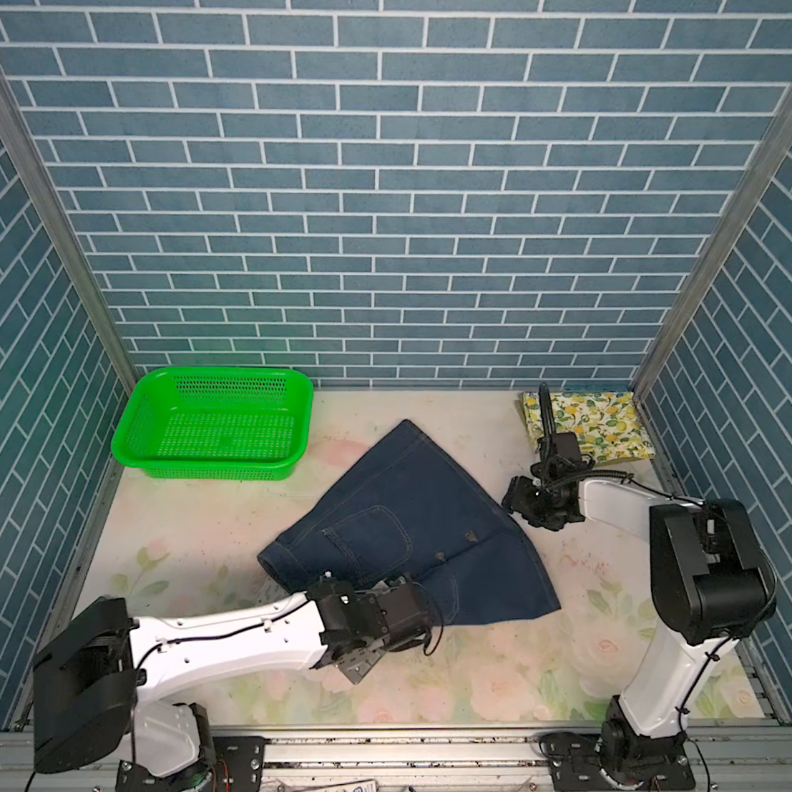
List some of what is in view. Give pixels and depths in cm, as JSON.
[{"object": "green plastic basket", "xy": [174, 423], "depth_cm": 118.1}]
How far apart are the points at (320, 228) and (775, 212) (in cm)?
76.5
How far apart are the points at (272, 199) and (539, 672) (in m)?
0.912
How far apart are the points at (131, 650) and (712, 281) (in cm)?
115.0
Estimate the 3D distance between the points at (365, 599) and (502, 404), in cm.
73.9
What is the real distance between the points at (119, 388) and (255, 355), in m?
0.327
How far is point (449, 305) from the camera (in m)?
1.101
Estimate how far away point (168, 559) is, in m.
0.970
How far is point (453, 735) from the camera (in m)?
0.790
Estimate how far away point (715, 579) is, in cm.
51.7
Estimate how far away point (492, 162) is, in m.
0.878
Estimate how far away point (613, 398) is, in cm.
115.3
